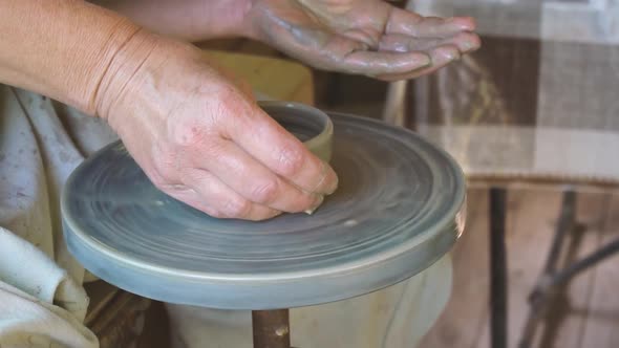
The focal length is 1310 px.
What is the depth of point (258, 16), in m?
1.29
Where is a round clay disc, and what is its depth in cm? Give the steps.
Position in the image: (282, 248)
Endpoints: (68, 245), (462, 211)
Apparent span = sqrt((462 - 68)^2 + (245 - 211)^2) = 395 px
True span ≈ 29.5 cm
Distance from the camera = focal length * true span / apparent span = 1310 * 29.5 / 395 = 97.8 cm
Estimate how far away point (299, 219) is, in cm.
99.9
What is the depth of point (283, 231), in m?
0.98
